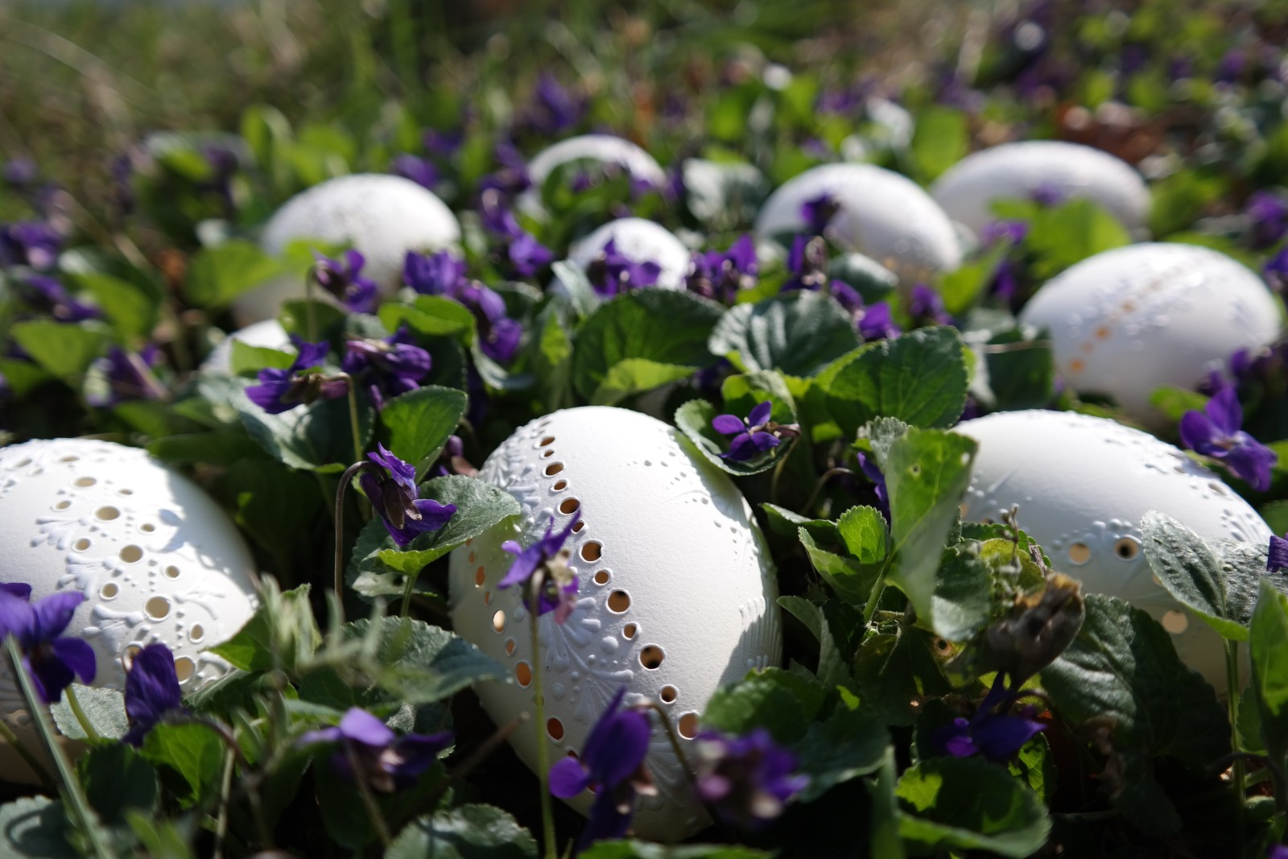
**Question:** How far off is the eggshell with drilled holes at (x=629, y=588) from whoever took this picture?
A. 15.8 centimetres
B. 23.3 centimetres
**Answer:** B. 23.3 centimetres

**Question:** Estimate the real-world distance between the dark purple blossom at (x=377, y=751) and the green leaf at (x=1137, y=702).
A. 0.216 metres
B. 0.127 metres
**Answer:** B. 0.127 metres

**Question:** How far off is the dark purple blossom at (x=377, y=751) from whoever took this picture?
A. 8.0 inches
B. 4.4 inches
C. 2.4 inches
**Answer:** A. 8.0 inches

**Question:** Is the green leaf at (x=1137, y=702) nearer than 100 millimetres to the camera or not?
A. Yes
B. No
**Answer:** B. No

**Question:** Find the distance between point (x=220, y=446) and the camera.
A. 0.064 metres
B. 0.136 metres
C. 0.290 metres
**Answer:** C. 0.290 metres

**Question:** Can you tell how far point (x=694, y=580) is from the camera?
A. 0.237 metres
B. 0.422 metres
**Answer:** A. 0.237 metres

